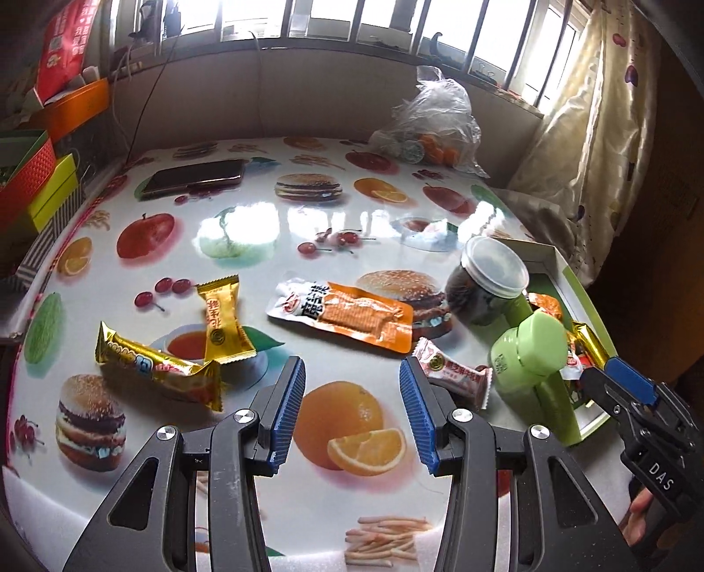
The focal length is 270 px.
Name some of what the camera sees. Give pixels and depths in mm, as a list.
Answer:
- table [273,229]: 282 mm
- orange snack pouch [347,315]: 220 mm

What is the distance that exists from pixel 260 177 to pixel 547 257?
439mm

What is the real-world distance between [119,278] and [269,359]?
0.19 metres

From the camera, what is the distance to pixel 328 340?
21.1cm

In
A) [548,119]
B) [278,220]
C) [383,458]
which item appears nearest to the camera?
[383,458]

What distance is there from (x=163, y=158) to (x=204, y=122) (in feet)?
0.39

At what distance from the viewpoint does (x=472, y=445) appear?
0.204ft

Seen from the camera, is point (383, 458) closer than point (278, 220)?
Yes

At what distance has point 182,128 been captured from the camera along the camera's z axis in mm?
404

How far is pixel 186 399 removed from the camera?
156mm

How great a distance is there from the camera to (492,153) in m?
0.61

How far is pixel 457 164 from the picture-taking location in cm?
44.8

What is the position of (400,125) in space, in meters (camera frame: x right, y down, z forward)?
(0.093, -0.315, 0.425)

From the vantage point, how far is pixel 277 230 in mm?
281

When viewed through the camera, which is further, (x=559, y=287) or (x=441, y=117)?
(x=441, y=117)

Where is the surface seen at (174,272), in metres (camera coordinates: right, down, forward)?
(-0.172, -0.023, 0.225)

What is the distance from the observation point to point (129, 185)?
0.31 meters

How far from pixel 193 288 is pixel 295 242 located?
0.374 feet
